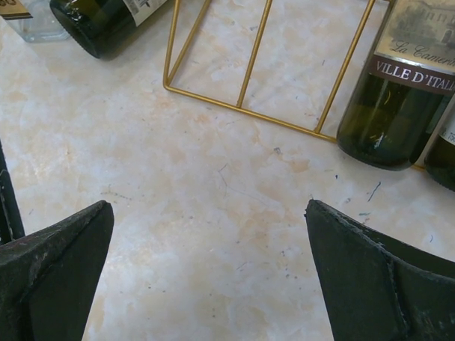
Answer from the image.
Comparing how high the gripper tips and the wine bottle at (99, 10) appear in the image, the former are lower.
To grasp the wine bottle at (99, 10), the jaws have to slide left.
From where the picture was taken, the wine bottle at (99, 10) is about 0.324 meters away.
